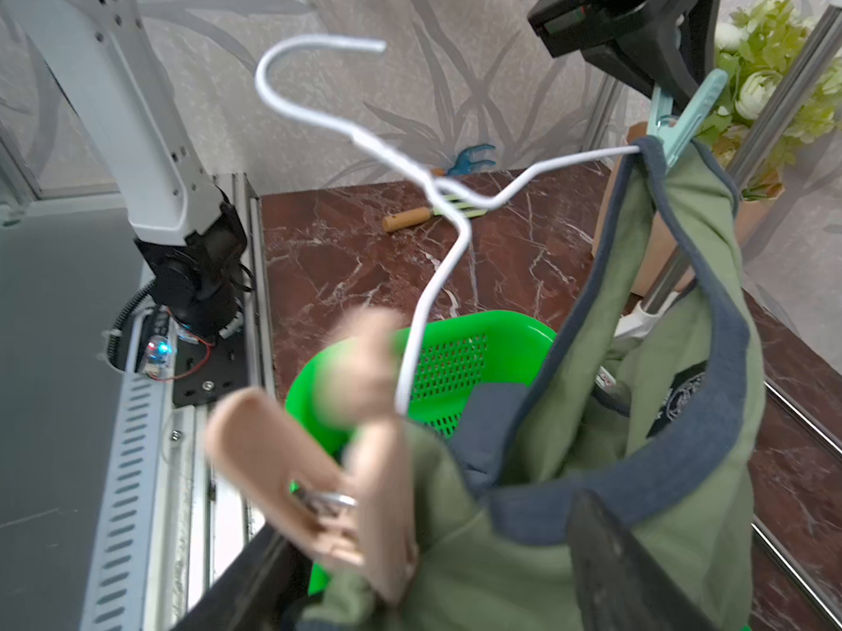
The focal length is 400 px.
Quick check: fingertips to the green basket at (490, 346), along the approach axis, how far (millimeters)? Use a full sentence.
Depth-wise, along the approach, the green basket at (490, 346) lies in front of the fingers by 286 mm.
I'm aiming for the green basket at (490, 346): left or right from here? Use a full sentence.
To bring the tool in line with the green basket at (490, 346), nudge it right.
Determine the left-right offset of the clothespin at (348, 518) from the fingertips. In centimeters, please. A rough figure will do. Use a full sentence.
The TCP must translate sideways to align with the clothespin at (348, 518), by 2 cm left.
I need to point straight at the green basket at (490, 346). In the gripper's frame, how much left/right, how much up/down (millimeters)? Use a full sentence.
In the tool frame, pointing the fingers straight at the green basket at (490, 346) calls for a shift of 50 mm right and 163 mm down.
